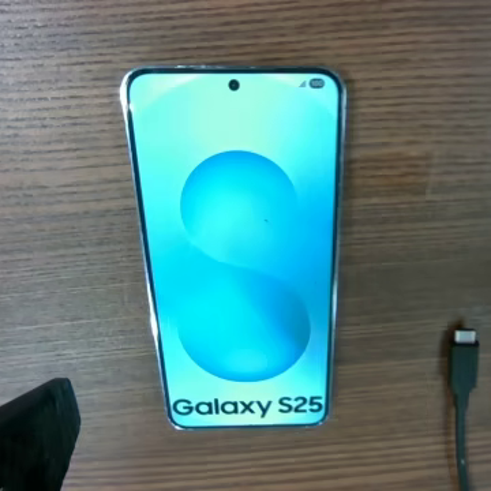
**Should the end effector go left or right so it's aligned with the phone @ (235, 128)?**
Left.

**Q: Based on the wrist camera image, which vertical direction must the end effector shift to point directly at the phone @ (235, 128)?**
Up.

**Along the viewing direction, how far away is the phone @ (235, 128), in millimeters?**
Approximately 144 mm.

